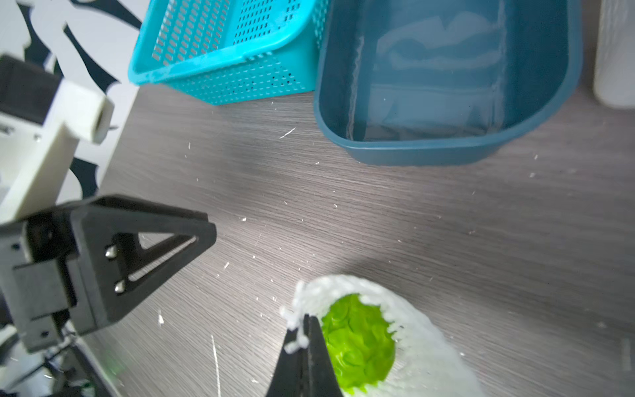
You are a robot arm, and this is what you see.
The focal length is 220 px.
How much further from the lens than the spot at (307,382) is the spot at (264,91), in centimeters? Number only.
22.3

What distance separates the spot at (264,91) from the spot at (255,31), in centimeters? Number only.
13.8

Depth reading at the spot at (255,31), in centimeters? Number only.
35.3

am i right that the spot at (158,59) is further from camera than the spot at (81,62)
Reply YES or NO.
NO.

